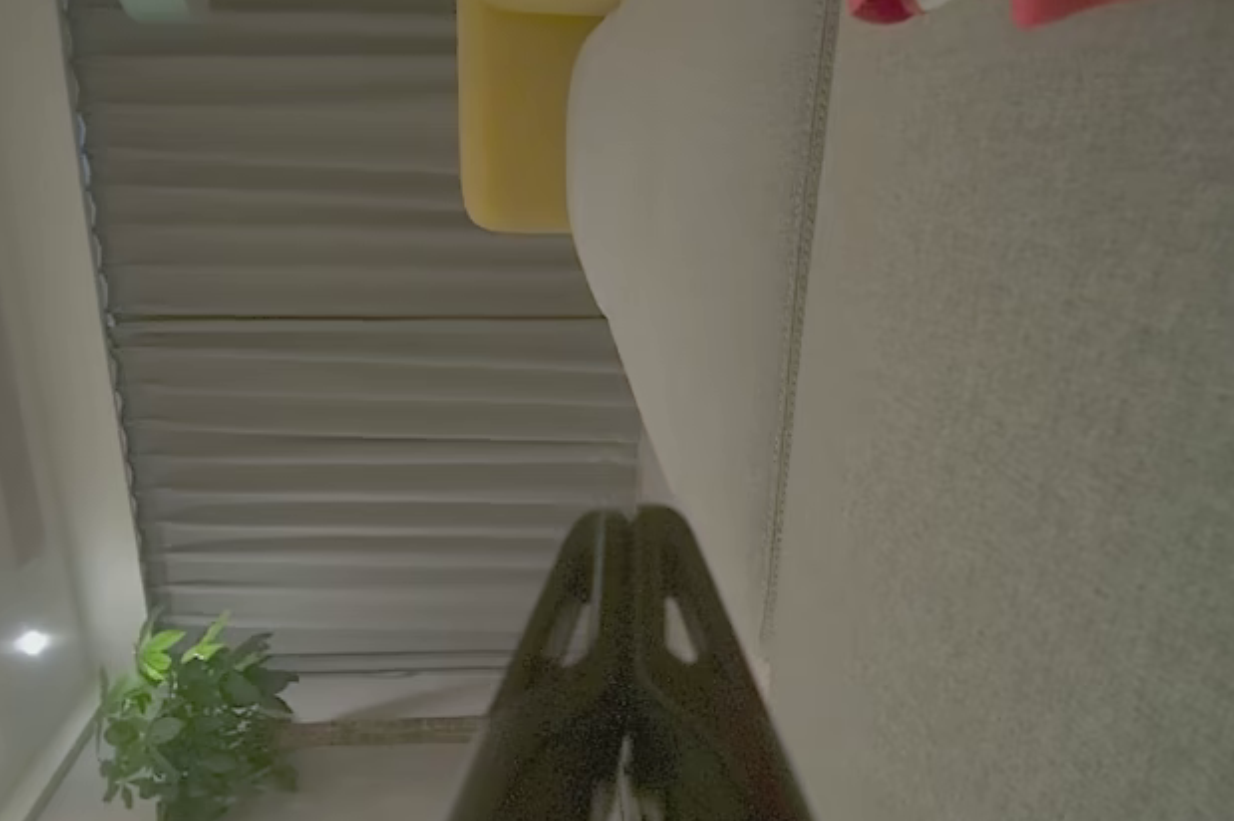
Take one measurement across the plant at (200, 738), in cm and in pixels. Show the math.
Real size ≈ 62.2 cm
Endpoints: (138, 654), (244, 796)
Size in the image = √((244 - 138)² + (796 - 654)²) = 177 px
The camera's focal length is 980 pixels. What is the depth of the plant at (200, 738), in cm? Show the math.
Depth = focal length × real size / size in the image = 980 × 62.2 / 177 = 344.4 cm
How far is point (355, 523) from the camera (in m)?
4.057
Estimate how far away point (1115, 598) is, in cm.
18.4
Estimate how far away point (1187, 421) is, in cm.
16.5
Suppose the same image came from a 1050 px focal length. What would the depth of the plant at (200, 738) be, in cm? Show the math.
Depth = focal length × real size / size in the image = 1050 × 62.2 / 177 = 369.0 cm
